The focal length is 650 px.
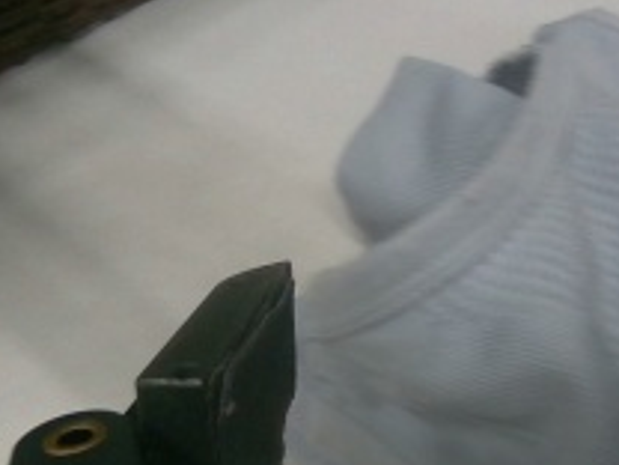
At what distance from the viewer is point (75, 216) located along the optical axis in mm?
281

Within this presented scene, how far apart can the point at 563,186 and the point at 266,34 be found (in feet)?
0.747

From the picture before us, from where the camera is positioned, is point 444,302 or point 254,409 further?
point 444,302

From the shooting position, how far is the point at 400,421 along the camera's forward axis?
184 millimetres

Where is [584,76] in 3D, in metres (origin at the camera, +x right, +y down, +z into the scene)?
(0.086, -0.049, 0.194)

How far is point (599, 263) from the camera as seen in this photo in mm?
163

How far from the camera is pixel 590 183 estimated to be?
6.70 inches

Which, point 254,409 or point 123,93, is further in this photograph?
point 123,93

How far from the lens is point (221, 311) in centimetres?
8.4

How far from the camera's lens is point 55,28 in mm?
349

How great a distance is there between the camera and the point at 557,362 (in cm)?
16.1

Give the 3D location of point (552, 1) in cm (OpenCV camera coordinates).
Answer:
(14.3, -13.6, 37.3)

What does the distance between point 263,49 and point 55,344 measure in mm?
185

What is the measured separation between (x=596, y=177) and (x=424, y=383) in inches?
2.93

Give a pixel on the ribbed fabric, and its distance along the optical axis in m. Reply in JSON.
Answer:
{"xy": [614, 308], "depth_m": 0.160}

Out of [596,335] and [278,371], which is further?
[596,335]

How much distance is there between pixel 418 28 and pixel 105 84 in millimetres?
164

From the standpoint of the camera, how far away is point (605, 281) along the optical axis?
0.531 ft
